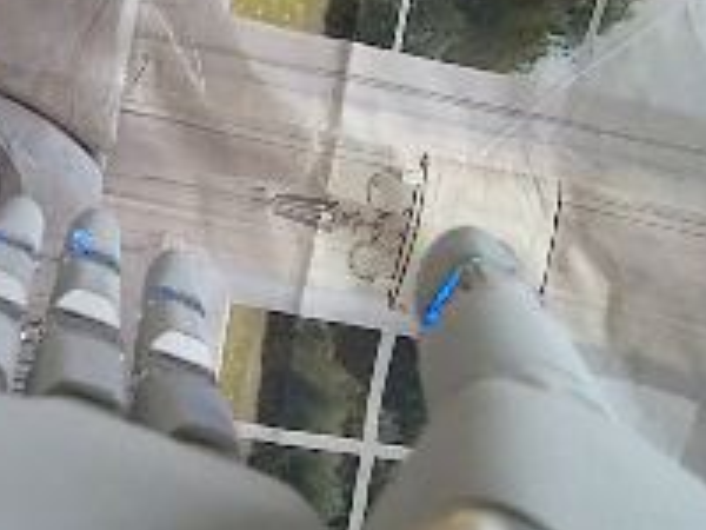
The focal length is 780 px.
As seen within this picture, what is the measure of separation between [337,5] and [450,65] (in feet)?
0.299

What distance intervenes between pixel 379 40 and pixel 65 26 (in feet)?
0.741

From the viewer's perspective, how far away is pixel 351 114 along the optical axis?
58.2 cm

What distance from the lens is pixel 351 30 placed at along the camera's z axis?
0.575 meters

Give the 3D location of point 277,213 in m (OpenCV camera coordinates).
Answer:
(-0.060, -0.036, 0.587)

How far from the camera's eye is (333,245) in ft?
1.969

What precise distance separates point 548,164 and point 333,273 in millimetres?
170

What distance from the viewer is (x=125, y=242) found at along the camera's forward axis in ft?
1.816

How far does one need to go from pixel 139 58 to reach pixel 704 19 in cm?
38.4

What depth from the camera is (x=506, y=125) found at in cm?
61.7

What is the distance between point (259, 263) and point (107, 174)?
0.422 feet

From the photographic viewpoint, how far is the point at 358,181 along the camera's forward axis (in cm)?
59.2

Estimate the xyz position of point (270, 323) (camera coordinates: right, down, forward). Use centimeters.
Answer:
(-6.6, 4.0, 59.7)

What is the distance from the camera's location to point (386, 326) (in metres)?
0.626

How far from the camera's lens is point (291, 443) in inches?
24.02

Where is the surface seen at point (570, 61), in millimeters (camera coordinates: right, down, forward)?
(143, -135, 611)

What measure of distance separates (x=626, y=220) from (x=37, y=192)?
42.7 cm

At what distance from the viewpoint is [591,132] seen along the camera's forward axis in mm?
625
